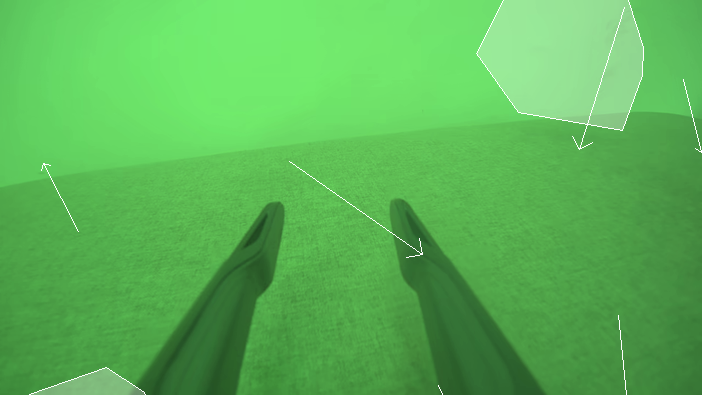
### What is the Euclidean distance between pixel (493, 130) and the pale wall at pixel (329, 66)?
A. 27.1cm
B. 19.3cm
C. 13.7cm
A

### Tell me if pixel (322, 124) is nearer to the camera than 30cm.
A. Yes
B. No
B

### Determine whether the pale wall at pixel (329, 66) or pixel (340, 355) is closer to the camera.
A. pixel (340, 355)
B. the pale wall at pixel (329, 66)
A

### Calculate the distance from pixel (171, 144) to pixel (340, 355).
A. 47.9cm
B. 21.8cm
A

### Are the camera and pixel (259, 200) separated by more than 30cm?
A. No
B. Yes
A

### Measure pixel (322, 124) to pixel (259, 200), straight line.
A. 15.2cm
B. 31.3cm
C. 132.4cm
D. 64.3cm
B

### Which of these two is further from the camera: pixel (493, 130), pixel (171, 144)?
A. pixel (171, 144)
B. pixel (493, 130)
A

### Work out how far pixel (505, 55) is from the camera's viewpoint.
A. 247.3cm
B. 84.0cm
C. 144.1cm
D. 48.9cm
D

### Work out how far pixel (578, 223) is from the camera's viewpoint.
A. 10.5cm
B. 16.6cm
B

